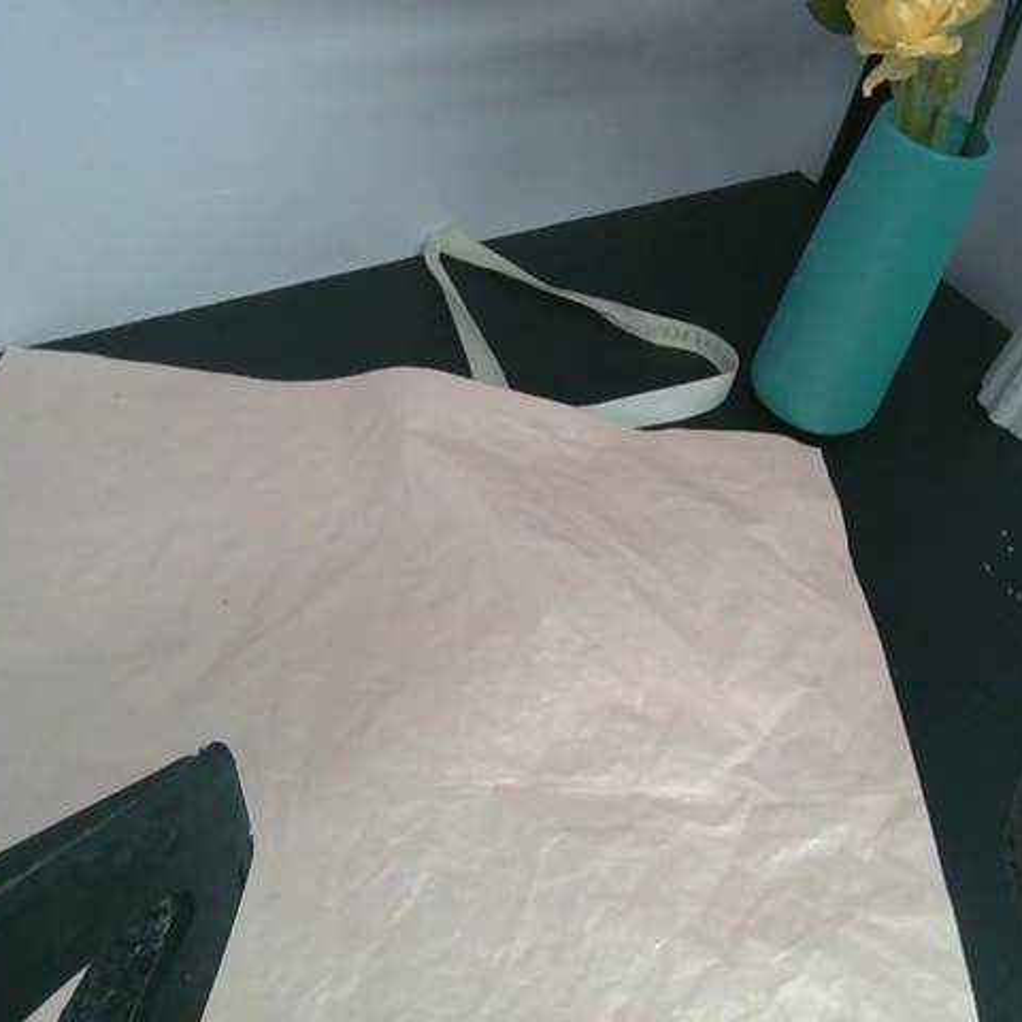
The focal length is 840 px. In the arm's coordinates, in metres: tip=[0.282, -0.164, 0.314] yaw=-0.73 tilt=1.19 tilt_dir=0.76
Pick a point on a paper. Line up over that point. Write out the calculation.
Paper: at (533, 665)
Spot straight below the gripper: below the picture
Error right in the picture ≈ 0.002 m
Error up in the picture ≈ 0.197 m
Picture right, in the arm's axes = (cos(yaw), sin(yaw)) = (cos(-0.73), sin(-0.73)) = (0.745, -0.667)
Picture up, in the arm's axes = (-sin(yaw), cos(yaw)) = (0.667, 0.745)
Move = error right × picture right + error up × picture up = 0.002 × (0.745, -0.667) + 0.197 × (0.667, 0.745) = (0.133, 0.145) m
Target = tip + move = (0.282, -0.164) + (0.133, 0.145) = (0.415, -0.019) m
Length of the move = √(0.133² + 0.145²) = 0.197 m
Already lined up (within 0.02 m)? 0.197 ≥ 0.02, so no
